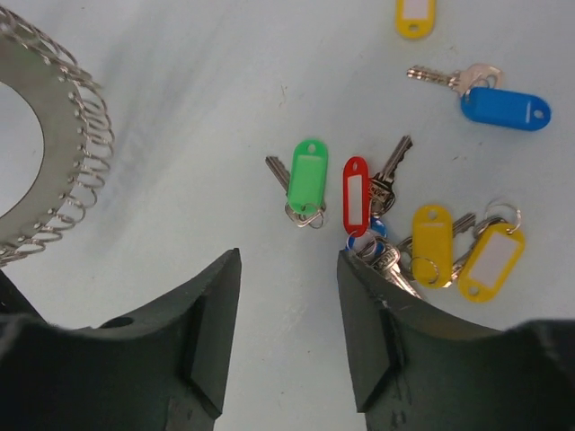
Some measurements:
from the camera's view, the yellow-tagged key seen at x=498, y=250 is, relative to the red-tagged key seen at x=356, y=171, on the right.
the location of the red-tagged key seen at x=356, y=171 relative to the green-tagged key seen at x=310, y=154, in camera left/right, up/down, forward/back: 1in right, 0in down and 1in back
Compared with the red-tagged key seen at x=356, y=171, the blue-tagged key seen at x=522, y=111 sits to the right in the photo.
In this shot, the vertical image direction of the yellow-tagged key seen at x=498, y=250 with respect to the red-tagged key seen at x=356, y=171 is down.
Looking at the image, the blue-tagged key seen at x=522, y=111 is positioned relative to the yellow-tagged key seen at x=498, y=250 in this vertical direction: up.
